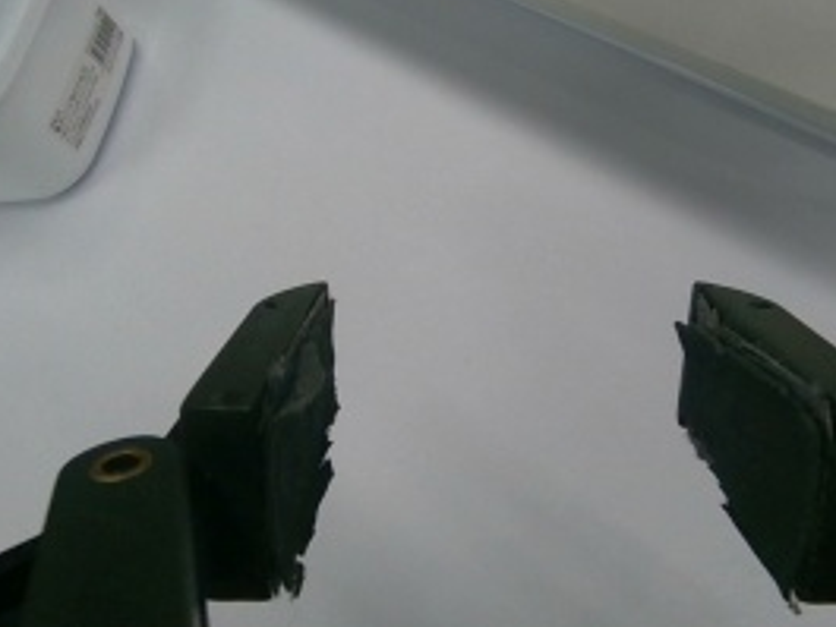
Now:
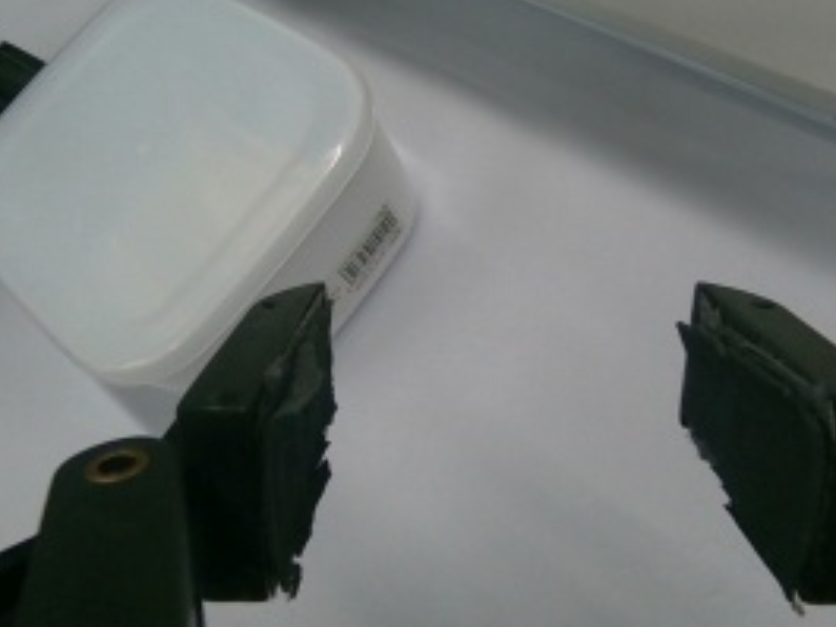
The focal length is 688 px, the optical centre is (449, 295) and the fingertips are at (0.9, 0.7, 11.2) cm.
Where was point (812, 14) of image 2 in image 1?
out of view
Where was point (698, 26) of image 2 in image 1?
[724, 49]
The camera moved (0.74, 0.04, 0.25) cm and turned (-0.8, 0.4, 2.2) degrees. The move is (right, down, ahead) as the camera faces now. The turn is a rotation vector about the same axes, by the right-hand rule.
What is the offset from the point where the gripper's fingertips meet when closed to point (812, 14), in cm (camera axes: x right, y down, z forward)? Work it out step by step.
Match in image 1: out of view, so can't triangulate
Depth by eye ≈ 21.6 cm
Right of the camera = (x - centre x) × depth / focal length = (812 - 449) × 21.6 / 688 = 11.4 cm
Down from the camera = (y - centre y) × depth / focal length = (14 - 295) × 21.6 / 688 = -8.8 cm
From the fingertips = (right, down, depth) - fingertips = (11.4, -8.8, 21.6) - (0.9, 0.7, 11.2) = (10.5, -9.5, 10.4) cm
If I closed now, would that point be between the fingertips? no
